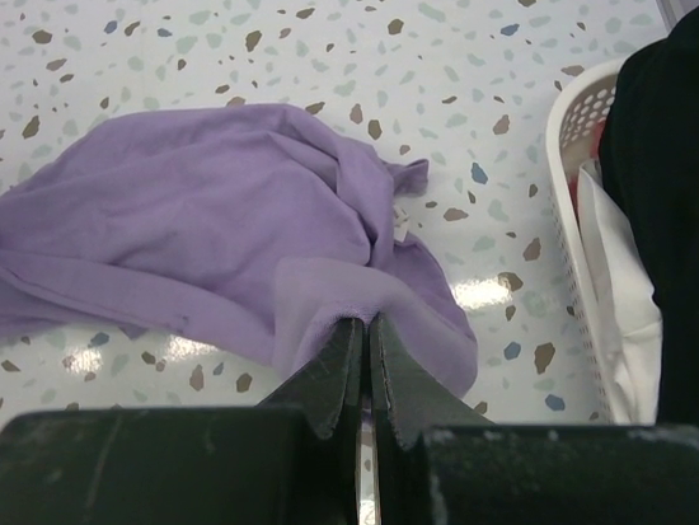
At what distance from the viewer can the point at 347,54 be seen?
18.97 inches

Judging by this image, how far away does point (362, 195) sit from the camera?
1.288ft

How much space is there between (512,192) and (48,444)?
1.435 ft

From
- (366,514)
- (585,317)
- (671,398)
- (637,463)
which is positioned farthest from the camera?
(366,514)

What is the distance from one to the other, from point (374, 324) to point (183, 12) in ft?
1.626

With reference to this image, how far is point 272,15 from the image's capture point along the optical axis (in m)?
0.500

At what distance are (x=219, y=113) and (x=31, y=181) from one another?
0.187 m

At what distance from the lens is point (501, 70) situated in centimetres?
46.3

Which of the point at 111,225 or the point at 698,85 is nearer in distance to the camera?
the point at 698,85

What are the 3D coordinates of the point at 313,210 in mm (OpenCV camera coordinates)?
(-29, -42, 409)

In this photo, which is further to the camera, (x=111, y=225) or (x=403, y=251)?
(x=111, y=225)

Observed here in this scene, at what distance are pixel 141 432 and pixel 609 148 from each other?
0.363 m

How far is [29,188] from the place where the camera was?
0.469 m

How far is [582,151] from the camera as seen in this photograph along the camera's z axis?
42.3cm

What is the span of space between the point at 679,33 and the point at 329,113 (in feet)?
0.918

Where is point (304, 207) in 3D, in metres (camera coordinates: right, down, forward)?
(-0.037, -0.045, 0.413)

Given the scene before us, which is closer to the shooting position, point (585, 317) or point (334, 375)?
point (334, 375)

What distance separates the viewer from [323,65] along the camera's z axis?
48.1cm

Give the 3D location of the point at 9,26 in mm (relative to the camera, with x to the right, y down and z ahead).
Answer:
(-348, -242, 524)

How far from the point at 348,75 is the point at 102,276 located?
0.283m

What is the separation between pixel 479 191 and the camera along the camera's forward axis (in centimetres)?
43.6

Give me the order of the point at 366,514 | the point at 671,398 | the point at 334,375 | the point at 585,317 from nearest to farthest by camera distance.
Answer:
1. the point at 334,375
2. the point at 671,398
3. the point at 585,317
4. the point at 366,514

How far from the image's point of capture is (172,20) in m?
0.509
